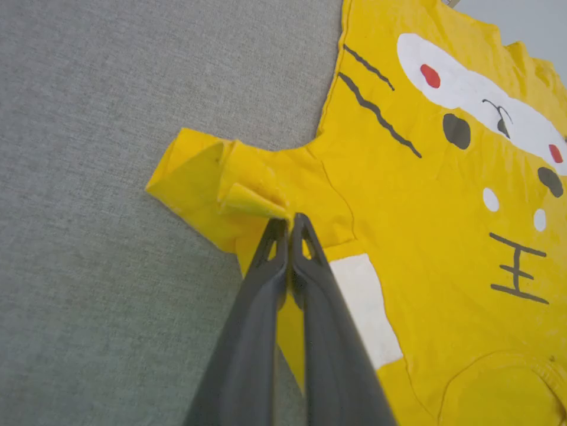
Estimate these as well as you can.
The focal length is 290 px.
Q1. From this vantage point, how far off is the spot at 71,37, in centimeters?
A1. About 14.6 centimeters.

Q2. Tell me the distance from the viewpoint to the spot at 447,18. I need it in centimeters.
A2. About 30.6 centimeters.

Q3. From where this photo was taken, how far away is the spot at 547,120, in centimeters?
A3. About 30.8 centimeters.

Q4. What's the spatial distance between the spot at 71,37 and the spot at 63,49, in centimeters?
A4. About 0.9 centimeters.

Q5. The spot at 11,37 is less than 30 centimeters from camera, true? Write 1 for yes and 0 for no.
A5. 1

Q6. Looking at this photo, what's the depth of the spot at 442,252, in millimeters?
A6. About 188 millimeters.

